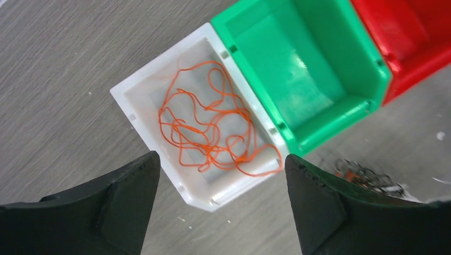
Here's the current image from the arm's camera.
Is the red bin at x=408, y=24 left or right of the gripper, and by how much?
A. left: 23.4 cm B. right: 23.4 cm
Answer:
B. right: 23.4 cm
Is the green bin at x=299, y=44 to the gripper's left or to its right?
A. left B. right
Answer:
B. right
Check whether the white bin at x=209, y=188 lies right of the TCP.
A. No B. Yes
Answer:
A. No
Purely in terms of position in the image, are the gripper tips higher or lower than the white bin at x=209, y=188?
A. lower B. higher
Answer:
B. higher
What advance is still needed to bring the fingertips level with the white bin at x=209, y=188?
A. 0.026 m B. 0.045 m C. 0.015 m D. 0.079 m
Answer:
B. 0.045 m
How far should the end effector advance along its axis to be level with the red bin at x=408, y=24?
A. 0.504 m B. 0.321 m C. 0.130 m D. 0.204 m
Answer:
D. 0.204 m
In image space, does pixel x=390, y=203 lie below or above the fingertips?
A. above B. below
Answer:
B. below
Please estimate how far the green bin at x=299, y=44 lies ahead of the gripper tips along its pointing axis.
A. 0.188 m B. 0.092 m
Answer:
A. 0.188 m
